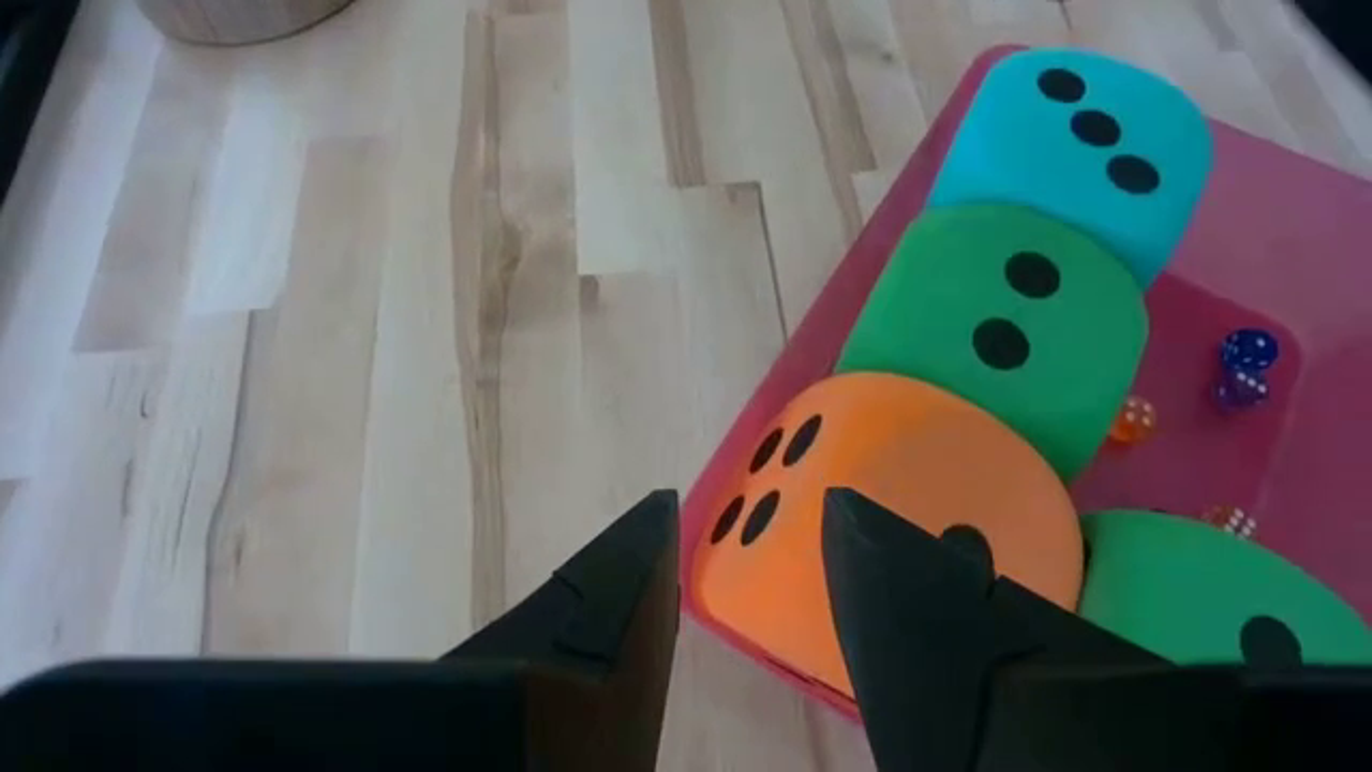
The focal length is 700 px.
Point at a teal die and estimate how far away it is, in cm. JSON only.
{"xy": [1083, 146], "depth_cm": 22.8}
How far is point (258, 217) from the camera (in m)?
0.323
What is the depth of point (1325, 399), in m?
0.280
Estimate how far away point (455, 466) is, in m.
0.273
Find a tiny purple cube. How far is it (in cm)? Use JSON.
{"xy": [1250, 352], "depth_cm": 27.3}
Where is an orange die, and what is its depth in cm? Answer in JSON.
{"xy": [880, 436], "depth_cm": 17.6}
